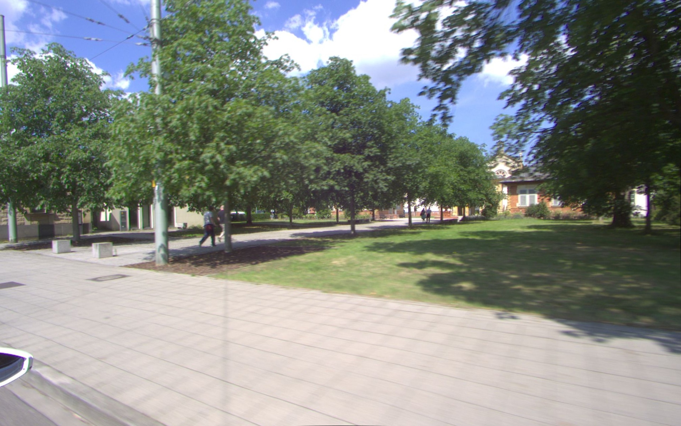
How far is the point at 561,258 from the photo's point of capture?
8.71 m

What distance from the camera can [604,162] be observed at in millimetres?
12115

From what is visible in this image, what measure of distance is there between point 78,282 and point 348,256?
6.33 m

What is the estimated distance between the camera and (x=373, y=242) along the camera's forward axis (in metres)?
13.8

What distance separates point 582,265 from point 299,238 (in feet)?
45.2

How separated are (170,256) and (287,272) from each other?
640 cm

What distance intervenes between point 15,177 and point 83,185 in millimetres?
3979

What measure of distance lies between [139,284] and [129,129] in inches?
161

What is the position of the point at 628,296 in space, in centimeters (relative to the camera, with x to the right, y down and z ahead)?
(410, 106, 498)

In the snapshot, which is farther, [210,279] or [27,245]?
[27,245]

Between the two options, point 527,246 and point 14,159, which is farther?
point 14,159

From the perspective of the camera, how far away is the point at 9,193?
1633cm

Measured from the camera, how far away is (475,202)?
106ft

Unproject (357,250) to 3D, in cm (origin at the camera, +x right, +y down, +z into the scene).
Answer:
(54, 96, 1129)

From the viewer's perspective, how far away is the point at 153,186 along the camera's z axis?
10678mm

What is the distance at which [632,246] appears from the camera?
10918mm

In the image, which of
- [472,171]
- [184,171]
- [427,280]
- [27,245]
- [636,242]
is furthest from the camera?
[472,171]

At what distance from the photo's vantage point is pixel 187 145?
10.1 m

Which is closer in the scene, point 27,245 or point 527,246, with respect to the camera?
point 527,246

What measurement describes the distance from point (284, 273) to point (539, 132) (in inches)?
413

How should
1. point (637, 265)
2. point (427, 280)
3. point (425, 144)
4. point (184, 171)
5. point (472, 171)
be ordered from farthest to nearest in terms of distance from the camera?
point (472, 171), point (425, 144), point (184, 171), point (637, 265), point (427, 280)

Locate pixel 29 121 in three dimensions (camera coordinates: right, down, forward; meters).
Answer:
(-14.26, -4.32, 15.96)

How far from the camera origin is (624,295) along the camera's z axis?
5.04m
